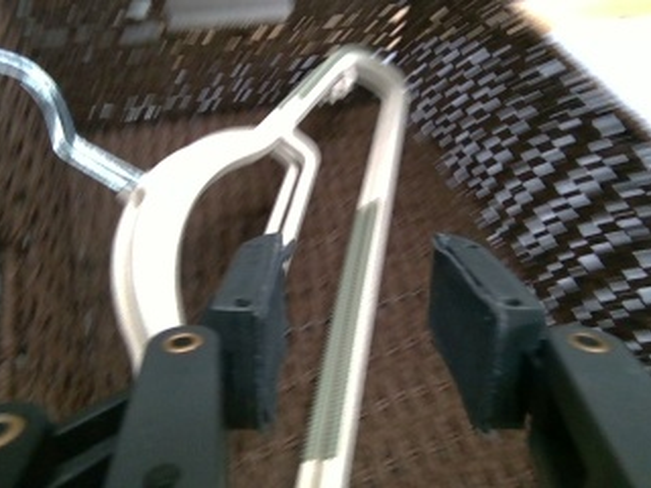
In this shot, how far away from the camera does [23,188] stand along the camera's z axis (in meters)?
0.200

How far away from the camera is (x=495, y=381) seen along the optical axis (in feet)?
0.250

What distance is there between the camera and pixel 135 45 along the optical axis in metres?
0.275

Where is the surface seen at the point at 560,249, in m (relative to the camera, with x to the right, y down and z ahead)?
(0.126, 0.003, 0.239)

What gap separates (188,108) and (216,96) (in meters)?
0.023

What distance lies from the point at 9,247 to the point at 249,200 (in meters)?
0.142

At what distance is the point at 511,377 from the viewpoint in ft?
0.249

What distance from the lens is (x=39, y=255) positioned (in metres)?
0.202

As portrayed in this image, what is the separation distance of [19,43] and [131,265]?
0.523 ft

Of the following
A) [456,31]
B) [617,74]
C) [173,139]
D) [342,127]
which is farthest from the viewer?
[617,74]

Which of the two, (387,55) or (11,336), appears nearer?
(11,336)

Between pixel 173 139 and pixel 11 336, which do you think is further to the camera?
pixel 173 139

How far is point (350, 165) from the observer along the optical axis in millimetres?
316

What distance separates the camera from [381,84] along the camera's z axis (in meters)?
0.337

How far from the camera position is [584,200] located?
0.218 meters

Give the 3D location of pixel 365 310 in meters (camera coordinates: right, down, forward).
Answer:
(0.021, 0.036, 0.242)

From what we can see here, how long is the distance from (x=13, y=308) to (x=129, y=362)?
7.0 centimetres
